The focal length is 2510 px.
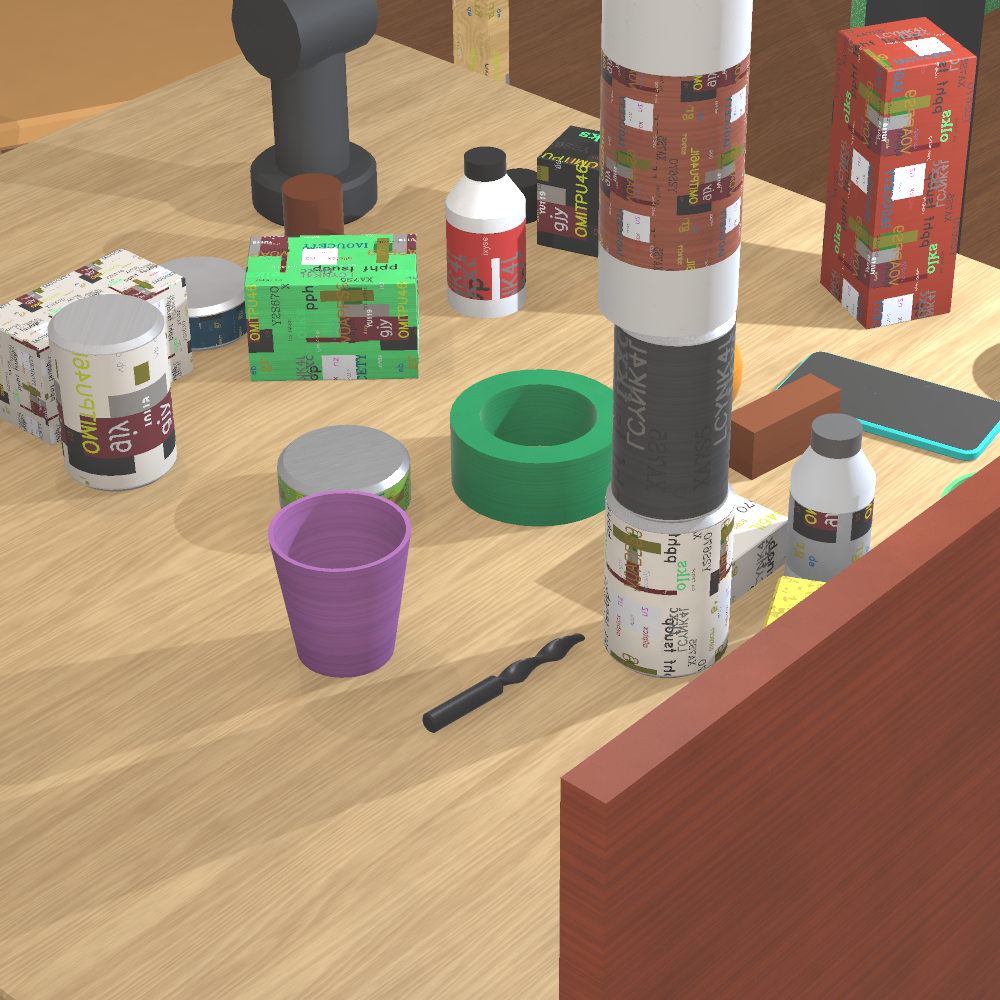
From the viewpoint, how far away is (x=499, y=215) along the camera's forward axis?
69.95 inches

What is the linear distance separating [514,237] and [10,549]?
1.443 feet

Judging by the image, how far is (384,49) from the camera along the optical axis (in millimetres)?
2216

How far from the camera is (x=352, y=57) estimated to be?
2.20 metres

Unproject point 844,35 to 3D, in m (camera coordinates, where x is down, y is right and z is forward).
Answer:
(-0.322, 0.238, 1.740)

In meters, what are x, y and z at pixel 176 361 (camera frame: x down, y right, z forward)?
(-0.096, -0.224, 1.744)

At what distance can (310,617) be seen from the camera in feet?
4.74

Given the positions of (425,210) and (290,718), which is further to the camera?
(425,210)

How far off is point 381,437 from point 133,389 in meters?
0.16

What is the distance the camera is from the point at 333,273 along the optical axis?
5.641ft

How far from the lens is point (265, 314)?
1.72m

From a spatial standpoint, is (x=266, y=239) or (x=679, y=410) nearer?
(x=679, y=410)

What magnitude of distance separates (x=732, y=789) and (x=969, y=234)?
2576 millimetres

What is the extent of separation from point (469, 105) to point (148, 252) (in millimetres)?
352

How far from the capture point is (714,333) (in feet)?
4.41

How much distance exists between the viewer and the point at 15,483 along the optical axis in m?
1.65

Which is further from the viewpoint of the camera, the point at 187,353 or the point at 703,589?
the point at 187,353

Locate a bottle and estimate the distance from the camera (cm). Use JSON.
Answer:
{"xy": [829, 501], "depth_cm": 148.6}
